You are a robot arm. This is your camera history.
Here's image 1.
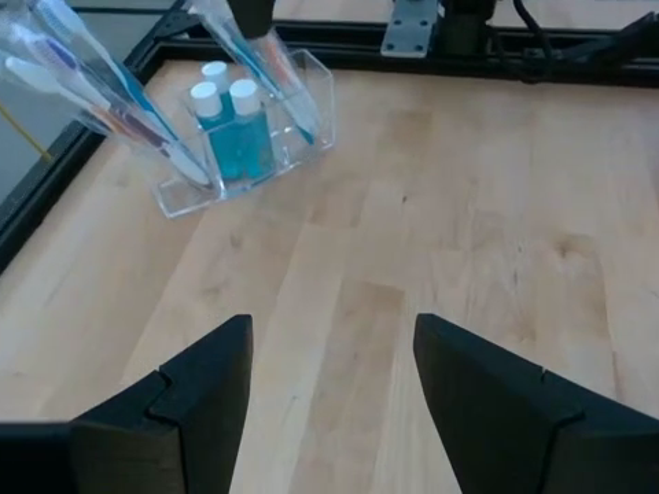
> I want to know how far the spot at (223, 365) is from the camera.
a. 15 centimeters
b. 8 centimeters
b.
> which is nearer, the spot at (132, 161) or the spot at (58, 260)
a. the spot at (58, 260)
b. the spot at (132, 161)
a.
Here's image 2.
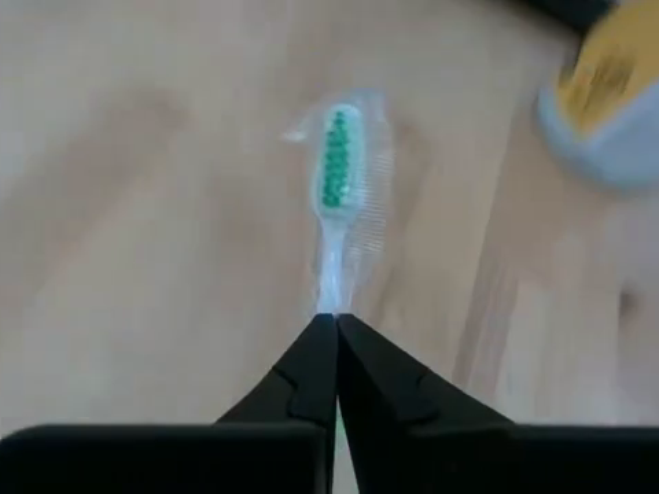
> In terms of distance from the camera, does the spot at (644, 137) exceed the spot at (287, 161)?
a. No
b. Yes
b.
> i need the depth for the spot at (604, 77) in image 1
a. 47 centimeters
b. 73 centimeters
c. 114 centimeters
a.
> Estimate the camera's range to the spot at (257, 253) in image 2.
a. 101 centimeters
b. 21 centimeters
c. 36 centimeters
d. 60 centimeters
b.
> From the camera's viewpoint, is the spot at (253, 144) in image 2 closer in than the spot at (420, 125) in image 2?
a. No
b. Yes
b.
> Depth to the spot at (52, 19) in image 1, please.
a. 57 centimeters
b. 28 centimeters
b.
